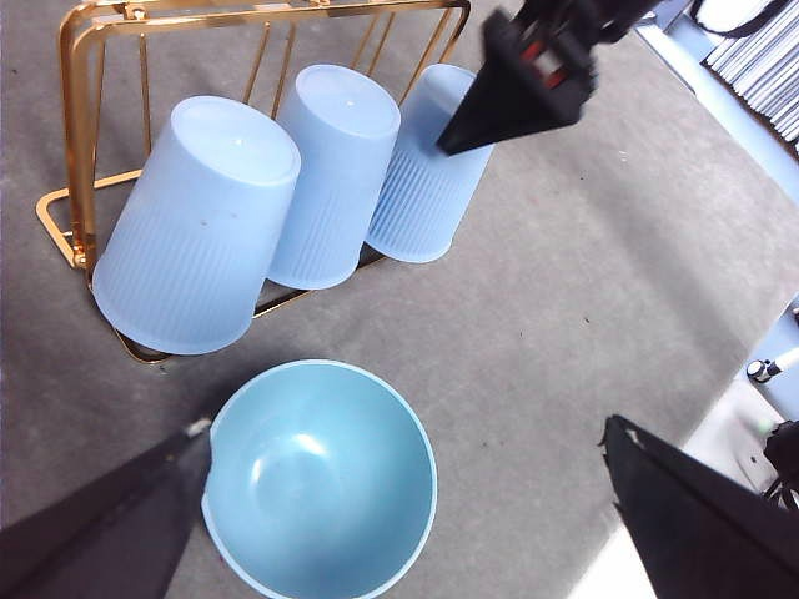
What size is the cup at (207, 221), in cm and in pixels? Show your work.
True size ≈ 12.6 cm
Opposite edges: (148, 346), (260, 113)
Size in the image = sqrt((260 - 148)^2 + (346 - 113)^2) = 259 px
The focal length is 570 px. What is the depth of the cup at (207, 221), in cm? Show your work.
Depth = focal length * true size / size in the image = 570 * 12.6 / 259 = 27.7 cm
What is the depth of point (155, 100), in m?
0.43
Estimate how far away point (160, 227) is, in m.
0.25
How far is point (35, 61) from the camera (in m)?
0.41
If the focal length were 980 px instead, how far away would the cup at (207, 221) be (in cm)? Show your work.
Depth = focal length * true size / size in the image = 980 * 12.6 / 259 = 47.7 cm
